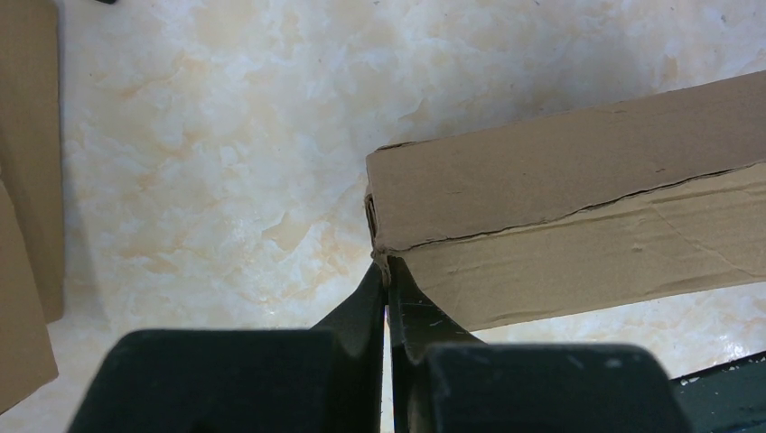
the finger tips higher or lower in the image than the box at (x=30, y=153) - lower
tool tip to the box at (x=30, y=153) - 30.9 centimetres
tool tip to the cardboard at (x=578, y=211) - 7.6 centimetres
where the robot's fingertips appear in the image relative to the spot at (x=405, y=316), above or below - above
